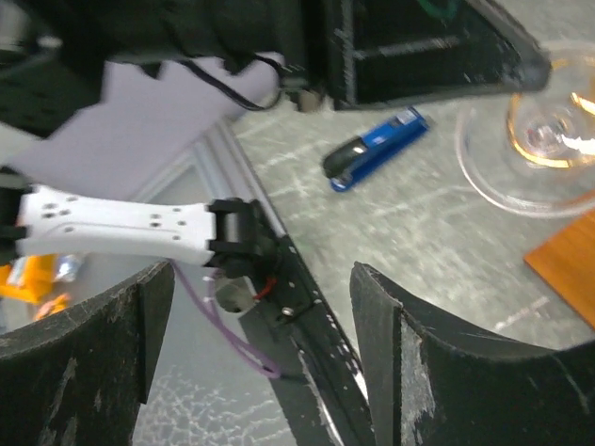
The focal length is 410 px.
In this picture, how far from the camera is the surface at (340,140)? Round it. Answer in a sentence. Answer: The image puts the surface at (340,140) at a depth of 62 cm.
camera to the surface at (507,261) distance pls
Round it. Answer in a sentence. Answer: The z-distance from the camera to the surface at (507,261) is 47 cm.
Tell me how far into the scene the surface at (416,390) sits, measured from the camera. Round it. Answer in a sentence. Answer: Along the camera's viewing axis, the surface at (416,390) is 8 cm out.
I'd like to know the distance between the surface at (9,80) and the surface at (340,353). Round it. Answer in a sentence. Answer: The distance from the surface at (9,80) to the surface at (340,353) is 45 cm.
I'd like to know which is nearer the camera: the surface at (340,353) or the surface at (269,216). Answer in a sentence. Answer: Between the surface at (340,353) and the surface at (269,216), the one more in the foreground is the surface at (340,353).
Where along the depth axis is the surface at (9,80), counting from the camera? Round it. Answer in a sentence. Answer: The z-distance from the camera to the surface at (9,80) is 19 cm.
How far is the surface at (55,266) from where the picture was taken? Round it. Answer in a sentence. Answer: In camera coordinates, the surface at (55,266) has a depth of 79 cm.
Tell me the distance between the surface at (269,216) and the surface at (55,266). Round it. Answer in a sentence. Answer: In the real scene, the surface at (269,216) and the surface at (55,266) are separated by 48 cm, point to point.
